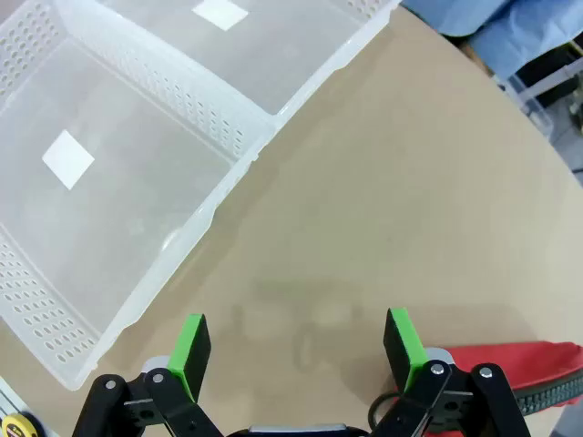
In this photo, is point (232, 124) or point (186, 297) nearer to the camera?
point (232, 124)

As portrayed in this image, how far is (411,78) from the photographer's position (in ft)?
1.012

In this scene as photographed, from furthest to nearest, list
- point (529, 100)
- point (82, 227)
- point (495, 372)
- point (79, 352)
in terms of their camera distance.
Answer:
point (529, 100) > point (82, 227) > point (79, 352) > point (495, 372)

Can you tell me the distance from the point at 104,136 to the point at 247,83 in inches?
5.39

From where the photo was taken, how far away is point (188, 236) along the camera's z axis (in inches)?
7.23

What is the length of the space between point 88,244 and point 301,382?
209 mm

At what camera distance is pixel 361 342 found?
0.263 meters

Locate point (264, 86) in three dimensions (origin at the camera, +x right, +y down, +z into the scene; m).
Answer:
(-0.024, -0.126, 0.280)

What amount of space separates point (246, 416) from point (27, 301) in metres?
0.196

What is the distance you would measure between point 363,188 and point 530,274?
0.733ft

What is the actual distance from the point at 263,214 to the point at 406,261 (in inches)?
5.15

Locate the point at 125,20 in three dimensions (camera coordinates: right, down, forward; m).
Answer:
(-0.127, -0.156, 0.195)

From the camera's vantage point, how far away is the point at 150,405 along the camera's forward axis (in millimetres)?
91

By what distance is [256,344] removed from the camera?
25.0 centimetres

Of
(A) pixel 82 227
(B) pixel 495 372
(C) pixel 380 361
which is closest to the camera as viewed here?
(B) pixel 495 372

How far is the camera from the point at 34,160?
238 millimetres

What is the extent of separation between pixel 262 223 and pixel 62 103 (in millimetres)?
230

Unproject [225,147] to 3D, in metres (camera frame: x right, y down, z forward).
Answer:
(-0.053, -0.063, 0.258)

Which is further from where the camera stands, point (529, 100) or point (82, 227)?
point (529, 100)

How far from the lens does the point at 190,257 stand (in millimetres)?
252

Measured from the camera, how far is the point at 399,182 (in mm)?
288

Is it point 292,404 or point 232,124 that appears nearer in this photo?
point 232,124

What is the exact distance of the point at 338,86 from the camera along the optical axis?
29.3cm
